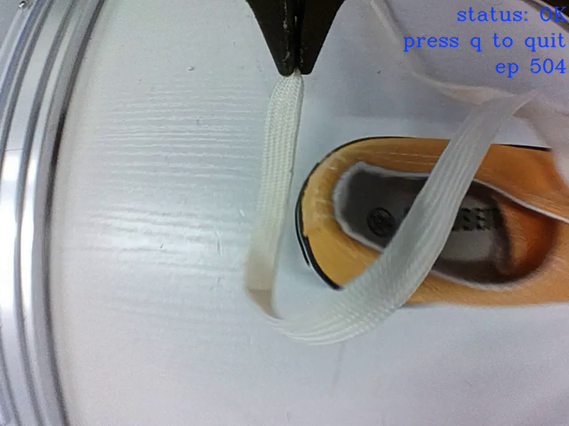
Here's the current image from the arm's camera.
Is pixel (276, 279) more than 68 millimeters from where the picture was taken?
Yes.

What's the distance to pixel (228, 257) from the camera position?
~135 millimeters.

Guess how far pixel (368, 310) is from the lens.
~130 millimeters.

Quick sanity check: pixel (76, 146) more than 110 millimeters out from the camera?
Yes.

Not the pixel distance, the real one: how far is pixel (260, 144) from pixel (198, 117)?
~35 millimeters.

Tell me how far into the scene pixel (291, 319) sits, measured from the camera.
~133 millimeters.

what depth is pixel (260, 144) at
~137 millimeters.

